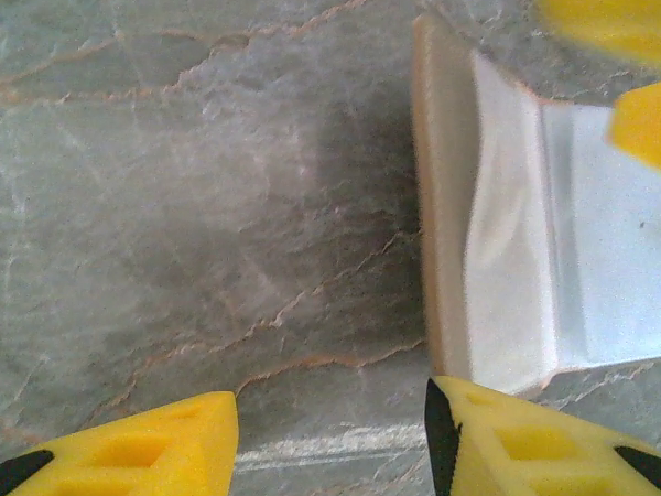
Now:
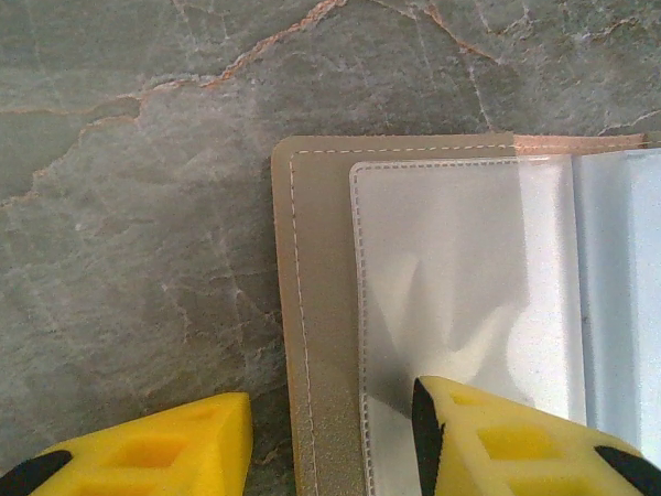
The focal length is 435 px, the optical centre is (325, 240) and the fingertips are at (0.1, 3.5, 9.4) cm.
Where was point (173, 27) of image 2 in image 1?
out of view
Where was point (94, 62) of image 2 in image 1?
[222, 9]
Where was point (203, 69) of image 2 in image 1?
[289, 23]
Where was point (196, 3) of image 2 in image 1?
out of view
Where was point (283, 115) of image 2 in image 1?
[339, 58]
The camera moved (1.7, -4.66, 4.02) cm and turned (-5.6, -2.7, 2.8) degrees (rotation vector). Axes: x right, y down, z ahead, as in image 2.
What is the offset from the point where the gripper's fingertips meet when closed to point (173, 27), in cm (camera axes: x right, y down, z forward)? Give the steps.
Match in image 1: out of view, so can't triangulate
Depth by eye ~ 9.0 cm
Right of the camera = (x - centre x) * depth / focal length = (173 - 325) * 9.0 / 435 = -3.1 cm
Down from the camera = (y - centre y) * depth / focal length = (27 - 240) * 9.0 / 435 = -4.4 cm
Offset = (right, down, depth) - fingertips = (-3.1, -4.4, 9.0) - (0.1, 3.5, 9.4) = (-3.2, -7.9, -0.4) cm
Is that point where the fingertips would close? no
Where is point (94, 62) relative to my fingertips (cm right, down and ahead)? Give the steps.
Match in image 1: (222, 9)
Lens distortion: small
Without the rotation = (222, 9) rotated by (5.6, 2.7, -2.8) degrees = (225, -40)
Parallax in x = 225 - 94 = 131 px
Pixels from centre = 225 - 325 = -100 px
Depth = (focal length * move right - pixels from centre * move ahead) / parallax = (435 * 1.7 - (-100) * 4.02) / 131 = (739.5 - (-402)) / 131 = 1141.5 / 131 = 8.7 cm
Right of the camera = (x - centre x) * depth / focal length = (94 - 325) * 8.7 / 435 = -4.6 cm
Down from the camera = (y - centre y) * depth / focal length = (62 - 240) * 8.7 / 435 = -3.6 cm
Offset = (right, down, depth) - fingertips = (-4.6, -3.6, 8.7) - (0.1, 3.5, 9.4) = (-4.7, -7.1, -0.7) cm
Is that point where the fingertips would close? no
